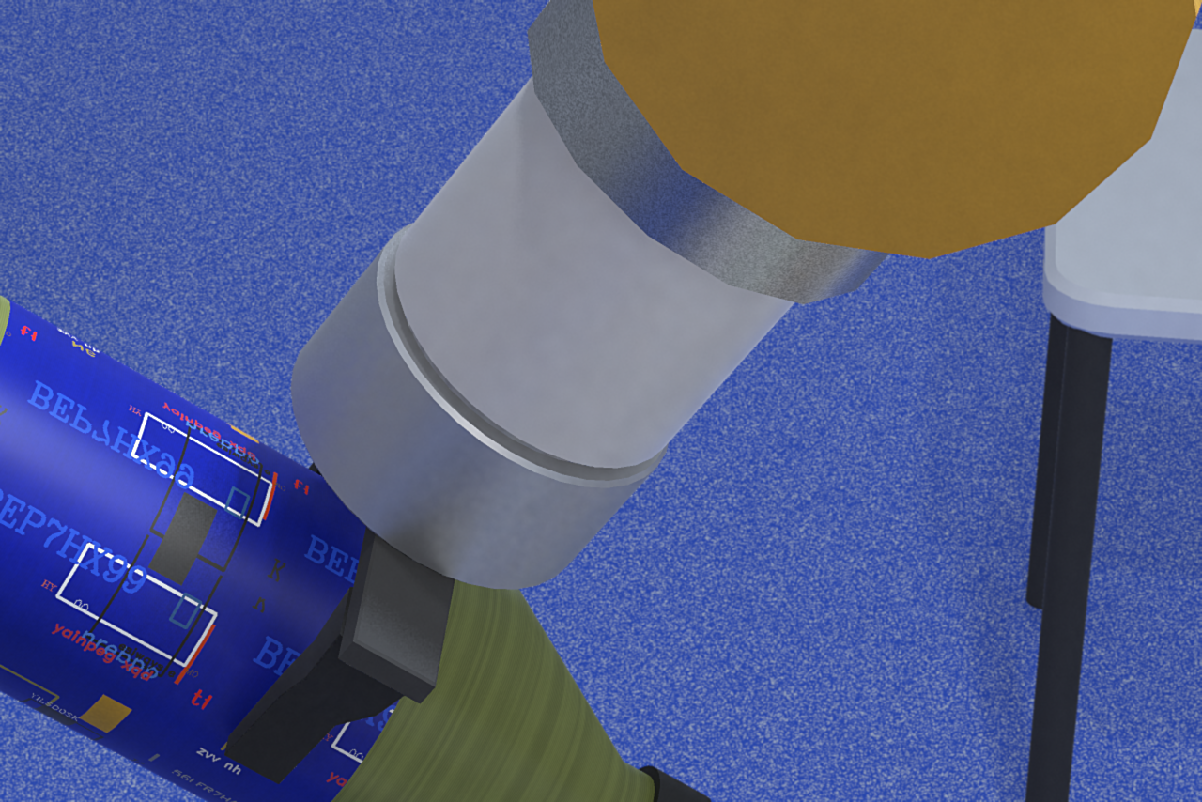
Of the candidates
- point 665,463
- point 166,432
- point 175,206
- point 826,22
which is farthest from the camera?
point 175,206

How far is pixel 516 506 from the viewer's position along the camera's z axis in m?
0.703

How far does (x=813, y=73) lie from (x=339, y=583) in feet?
0.565

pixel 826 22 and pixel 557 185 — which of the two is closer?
pixel 826 22

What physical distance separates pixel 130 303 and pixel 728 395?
51.8 cm

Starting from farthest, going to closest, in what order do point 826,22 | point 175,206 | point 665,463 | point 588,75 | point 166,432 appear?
point 175,206
point 665,463
point 166,432
point 588,75
point 826,22

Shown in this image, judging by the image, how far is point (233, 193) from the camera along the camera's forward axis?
3.510 m

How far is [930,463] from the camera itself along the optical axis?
10.227 feet

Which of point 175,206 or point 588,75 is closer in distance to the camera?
point 588,75

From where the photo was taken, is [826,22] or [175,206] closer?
[826,22]

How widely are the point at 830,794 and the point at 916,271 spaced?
0.798 meters

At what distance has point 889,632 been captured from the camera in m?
2.898

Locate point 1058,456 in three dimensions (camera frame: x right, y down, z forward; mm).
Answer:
(282, 34, 2442)

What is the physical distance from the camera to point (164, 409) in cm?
74.4

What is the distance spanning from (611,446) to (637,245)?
4.6cm

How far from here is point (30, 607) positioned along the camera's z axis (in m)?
0.726

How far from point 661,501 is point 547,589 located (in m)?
0.157

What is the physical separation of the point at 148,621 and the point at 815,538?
2.297m

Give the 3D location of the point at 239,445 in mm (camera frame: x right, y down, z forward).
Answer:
(-69, 8, 751)

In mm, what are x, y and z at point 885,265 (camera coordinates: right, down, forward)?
(245, -117, 3416)

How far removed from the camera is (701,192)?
652 millimetres

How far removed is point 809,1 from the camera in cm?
61.2

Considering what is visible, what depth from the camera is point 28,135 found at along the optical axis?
11.831ft
